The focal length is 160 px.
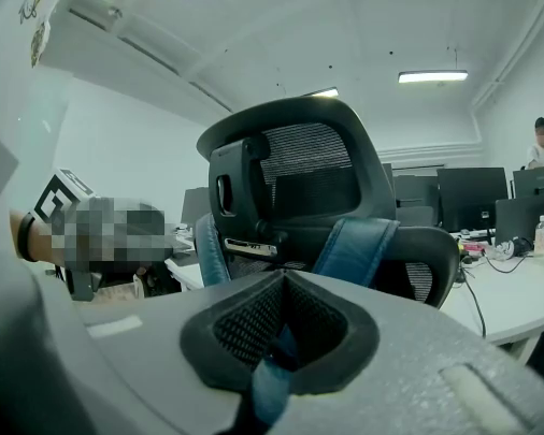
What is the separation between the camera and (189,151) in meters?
2.535

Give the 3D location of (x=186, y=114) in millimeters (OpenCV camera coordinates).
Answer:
(-1545, -1752, 2344)

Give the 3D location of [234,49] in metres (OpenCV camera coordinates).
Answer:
(-0.622, -2.460, 1.653)

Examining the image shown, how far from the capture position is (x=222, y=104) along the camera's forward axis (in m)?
2.858

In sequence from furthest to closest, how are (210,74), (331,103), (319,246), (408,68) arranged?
(210,74), (408,68), (319,246), (331,103)

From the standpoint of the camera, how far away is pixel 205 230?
0.924ft

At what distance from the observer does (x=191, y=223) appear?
132.0 centimetres

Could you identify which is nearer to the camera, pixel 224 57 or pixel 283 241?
pixel 283 241

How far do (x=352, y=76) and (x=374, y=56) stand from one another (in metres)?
0.536

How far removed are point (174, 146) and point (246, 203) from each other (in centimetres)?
286.6

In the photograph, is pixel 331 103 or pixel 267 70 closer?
pixel 331 103

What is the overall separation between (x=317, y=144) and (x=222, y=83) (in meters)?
3.381

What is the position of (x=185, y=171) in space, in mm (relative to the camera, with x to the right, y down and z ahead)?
(-1473, -742, 2515)

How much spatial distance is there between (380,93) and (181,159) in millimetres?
3805

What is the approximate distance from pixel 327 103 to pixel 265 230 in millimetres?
158

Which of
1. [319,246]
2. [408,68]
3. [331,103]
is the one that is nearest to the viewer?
[331,103]

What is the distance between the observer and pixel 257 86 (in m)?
2.449

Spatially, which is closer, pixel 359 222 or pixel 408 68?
pixel 359 222

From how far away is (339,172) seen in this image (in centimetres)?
19.0

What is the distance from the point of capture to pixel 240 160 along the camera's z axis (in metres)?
0.167

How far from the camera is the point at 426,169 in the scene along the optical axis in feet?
7.393

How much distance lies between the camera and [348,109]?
142mm

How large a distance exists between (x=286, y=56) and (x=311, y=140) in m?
2.828
